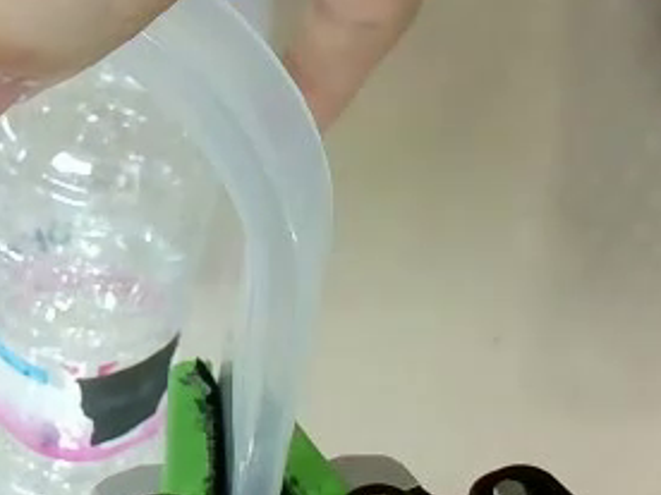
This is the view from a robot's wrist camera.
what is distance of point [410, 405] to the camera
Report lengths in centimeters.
38.2 centimeters.

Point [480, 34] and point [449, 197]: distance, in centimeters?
6.5 centimeters.

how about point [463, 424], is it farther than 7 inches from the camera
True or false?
True.

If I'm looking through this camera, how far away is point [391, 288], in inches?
13.6 inches.

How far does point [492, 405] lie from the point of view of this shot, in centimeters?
37.9 centimeters.

